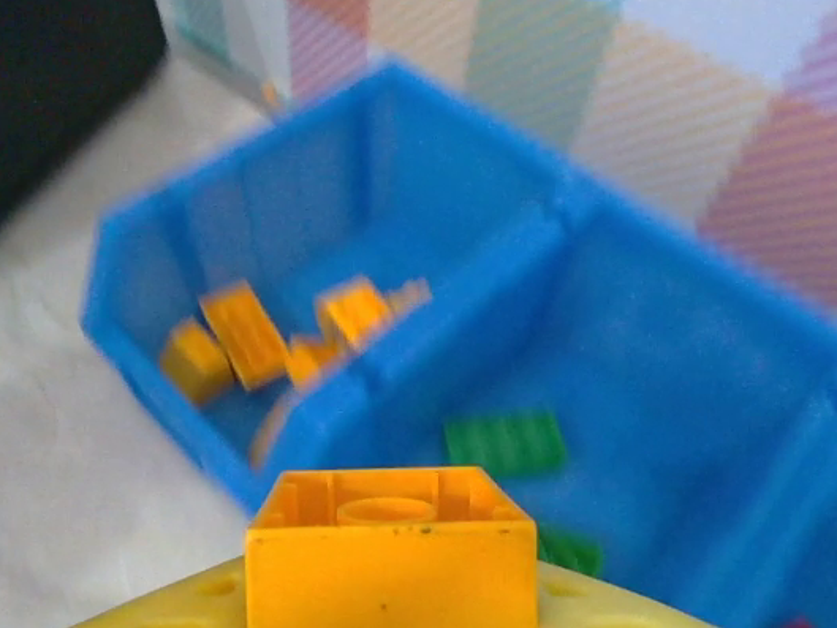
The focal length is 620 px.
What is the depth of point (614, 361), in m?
0.366
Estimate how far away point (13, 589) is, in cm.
31.2
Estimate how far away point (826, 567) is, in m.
0.327
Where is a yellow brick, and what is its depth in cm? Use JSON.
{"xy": [393, 609], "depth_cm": 6.3}
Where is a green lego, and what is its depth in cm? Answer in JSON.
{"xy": [516, 443], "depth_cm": 34.0}
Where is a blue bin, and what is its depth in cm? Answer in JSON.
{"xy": [727, 419], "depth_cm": 33.1}
